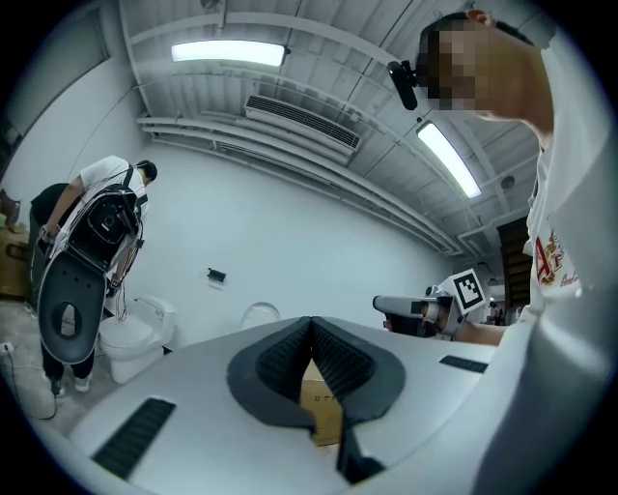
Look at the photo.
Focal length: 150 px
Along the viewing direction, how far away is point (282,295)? Looks like 1.51 m.
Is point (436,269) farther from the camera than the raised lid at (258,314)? yes
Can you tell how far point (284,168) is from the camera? Estimated at 1.84 m.
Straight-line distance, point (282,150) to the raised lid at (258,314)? Just about 1.80 m.
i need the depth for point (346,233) 1.94 m from the camera.
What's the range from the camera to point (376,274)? Maybe 1.92 m.
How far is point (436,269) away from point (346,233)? About 2.34 m.
